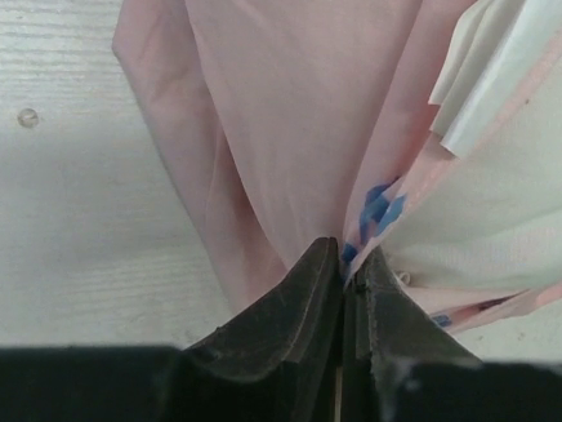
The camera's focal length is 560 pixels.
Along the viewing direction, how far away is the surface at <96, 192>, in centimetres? About 22.9 cm.
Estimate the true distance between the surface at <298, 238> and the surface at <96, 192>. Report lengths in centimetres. About 9.8 cm.
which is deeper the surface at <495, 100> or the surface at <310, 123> The surface at <310, 123>.
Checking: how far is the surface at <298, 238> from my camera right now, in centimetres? About 17.0 cm.
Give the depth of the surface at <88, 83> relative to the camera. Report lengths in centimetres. About 22.1 cm.
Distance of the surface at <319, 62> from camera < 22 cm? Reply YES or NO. YES.
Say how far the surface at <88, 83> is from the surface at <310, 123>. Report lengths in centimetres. About 10.7 cm.
